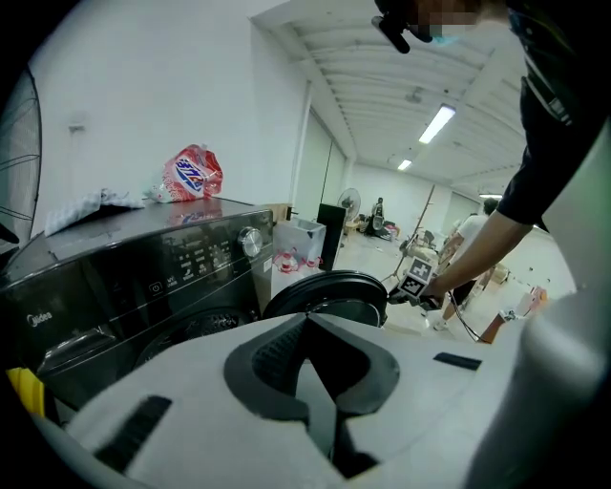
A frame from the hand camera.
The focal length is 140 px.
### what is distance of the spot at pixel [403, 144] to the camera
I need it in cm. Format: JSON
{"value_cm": 277.4}

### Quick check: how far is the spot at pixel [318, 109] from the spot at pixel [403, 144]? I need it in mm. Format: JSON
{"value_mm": 2379}

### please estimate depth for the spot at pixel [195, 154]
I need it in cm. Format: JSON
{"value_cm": 36.9}

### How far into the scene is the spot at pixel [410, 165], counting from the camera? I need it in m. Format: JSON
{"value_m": 3.800}

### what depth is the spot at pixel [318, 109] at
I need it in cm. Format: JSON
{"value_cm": 192.9}

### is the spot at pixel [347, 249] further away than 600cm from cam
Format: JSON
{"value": false}

